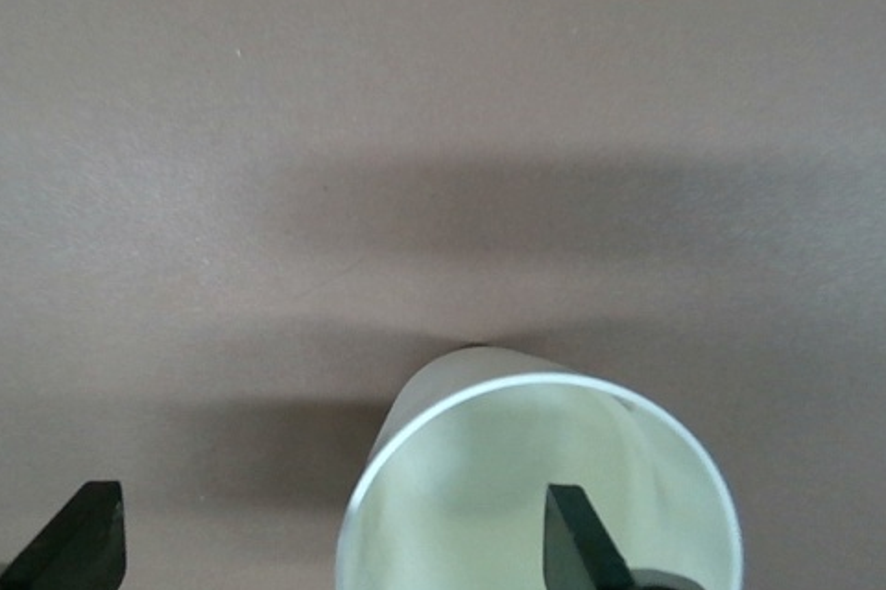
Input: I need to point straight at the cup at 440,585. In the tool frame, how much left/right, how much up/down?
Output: 2.6 cm to the right; 2.5 cm down
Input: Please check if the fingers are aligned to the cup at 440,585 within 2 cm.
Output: No
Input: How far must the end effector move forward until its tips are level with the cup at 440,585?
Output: 1.7 cm
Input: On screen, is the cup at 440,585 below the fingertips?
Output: Yes
